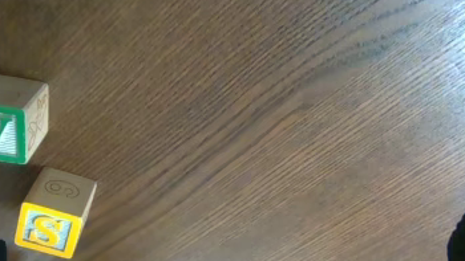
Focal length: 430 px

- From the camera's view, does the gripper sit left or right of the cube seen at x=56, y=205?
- right
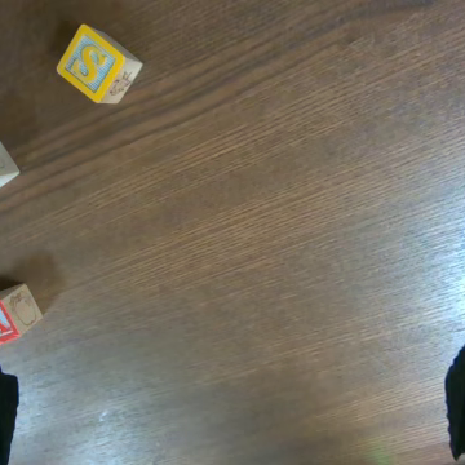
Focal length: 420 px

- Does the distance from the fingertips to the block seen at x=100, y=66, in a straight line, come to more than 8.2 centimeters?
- yes
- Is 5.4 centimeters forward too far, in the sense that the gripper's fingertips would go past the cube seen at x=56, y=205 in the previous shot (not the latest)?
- no
